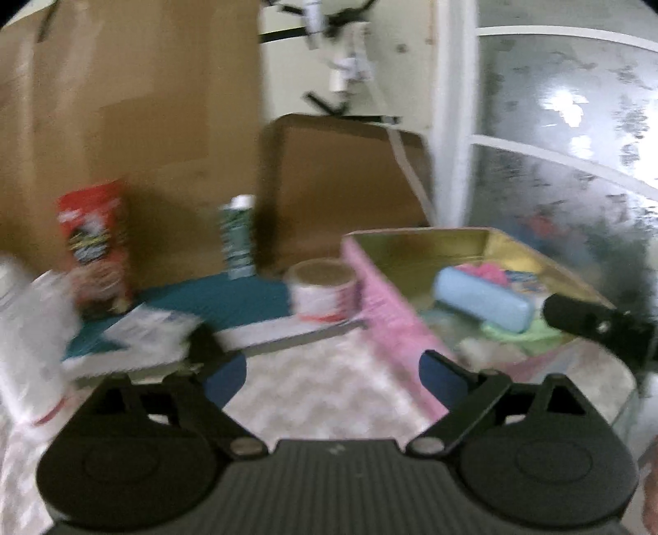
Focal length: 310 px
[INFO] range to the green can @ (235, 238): 18.0 in
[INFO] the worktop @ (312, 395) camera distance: 10.2 in
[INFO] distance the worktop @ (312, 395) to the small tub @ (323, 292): 4.7 in
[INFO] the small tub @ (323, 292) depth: 13.4 in
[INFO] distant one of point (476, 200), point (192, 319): point (476, 200)
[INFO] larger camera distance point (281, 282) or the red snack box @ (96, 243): point (281, 282)
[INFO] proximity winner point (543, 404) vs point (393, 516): point (393, 516)
